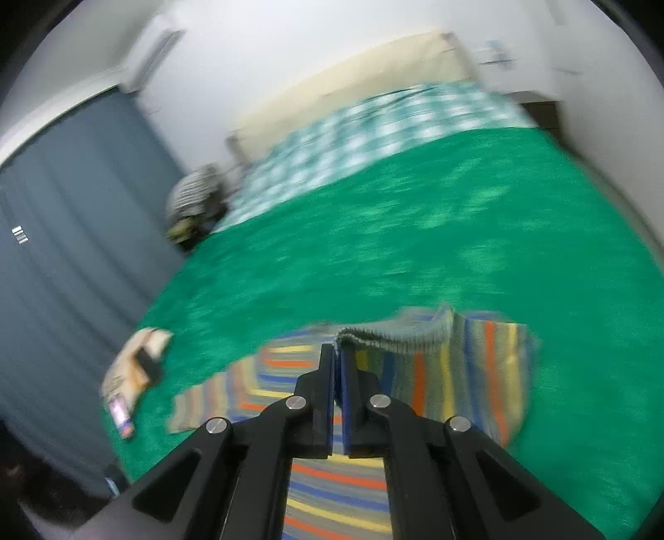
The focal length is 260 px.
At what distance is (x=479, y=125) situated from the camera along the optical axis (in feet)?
2.461

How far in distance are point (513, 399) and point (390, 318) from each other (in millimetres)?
229

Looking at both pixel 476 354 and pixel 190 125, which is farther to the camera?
pixel 190 125

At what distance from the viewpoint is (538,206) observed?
371 millimetres

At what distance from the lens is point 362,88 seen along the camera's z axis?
1.105m

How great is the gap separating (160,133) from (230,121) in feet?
3.133

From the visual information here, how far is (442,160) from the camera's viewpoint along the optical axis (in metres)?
0.675

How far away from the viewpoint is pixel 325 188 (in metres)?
0.989

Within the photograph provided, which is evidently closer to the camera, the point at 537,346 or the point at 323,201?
the point at 537,346

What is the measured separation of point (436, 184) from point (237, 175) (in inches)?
78.36

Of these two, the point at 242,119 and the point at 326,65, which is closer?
the point at 326,65

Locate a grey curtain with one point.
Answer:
(62, 290)

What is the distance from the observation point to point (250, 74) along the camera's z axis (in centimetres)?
130.0

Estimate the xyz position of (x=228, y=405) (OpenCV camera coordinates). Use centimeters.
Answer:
(-19.4, 22.3, 41.5)

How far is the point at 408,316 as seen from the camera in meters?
0.380

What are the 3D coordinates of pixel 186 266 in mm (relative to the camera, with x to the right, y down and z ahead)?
(-828, -115, 1283)

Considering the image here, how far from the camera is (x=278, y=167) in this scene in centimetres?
141.7

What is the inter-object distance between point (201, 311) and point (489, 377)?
814mm
